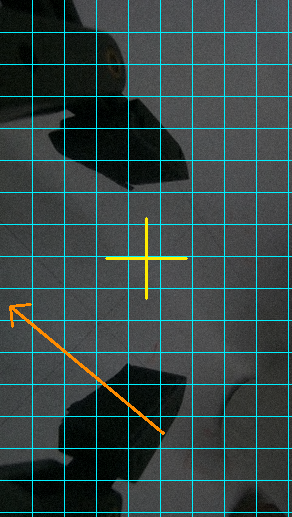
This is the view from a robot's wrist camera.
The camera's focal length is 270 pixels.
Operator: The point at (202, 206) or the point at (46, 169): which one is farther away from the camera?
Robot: The point at (202, 206)
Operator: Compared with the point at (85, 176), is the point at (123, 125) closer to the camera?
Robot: Yes
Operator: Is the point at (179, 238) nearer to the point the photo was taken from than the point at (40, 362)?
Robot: No
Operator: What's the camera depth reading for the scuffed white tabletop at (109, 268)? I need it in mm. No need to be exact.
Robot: About 149 millimeters
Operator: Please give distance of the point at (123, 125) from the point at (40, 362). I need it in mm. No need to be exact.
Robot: About 119 millimeters
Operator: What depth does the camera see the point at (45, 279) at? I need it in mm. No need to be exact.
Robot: About 134 millimeters
